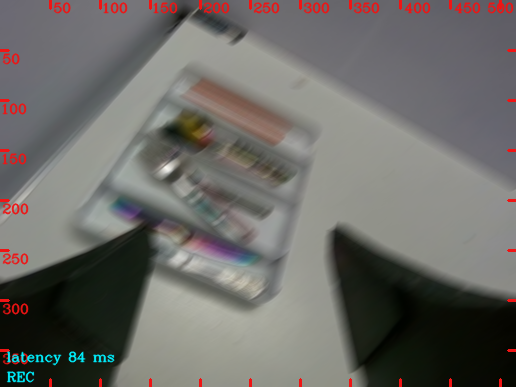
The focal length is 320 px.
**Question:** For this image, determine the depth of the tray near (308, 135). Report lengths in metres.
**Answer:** About 0.586 m from the camera.

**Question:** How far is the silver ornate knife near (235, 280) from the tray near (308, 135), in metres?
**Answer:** About 0.302 m.

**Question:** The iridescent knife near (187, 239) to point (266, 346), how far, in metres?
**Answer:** roughly 0.177 m

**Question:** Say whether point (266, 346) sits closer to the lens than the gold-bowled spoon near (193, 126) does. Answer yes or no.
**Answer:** Yes.

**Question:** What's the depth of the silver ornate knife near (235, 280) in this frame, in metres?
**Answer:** Looks like 0.436 m.

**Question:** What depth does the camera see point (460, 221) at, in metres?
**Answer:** Looks like 0.639 m.

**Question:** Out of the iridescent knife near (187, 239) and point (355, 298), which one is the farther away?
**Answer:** I think the iridescent knife near (187, 239).

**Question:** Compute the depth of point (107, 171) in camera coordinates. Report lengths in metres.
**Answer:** Maybe 0.405 m.

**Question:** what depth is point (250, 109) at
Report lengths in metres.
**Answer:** Approximately 0.578 m.

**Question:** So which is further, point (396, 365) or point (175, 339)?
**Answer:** point (175, 339)

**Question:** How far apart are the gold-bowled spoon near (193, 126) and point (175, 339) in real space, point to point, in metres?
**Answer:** Looks like 0.302 m.

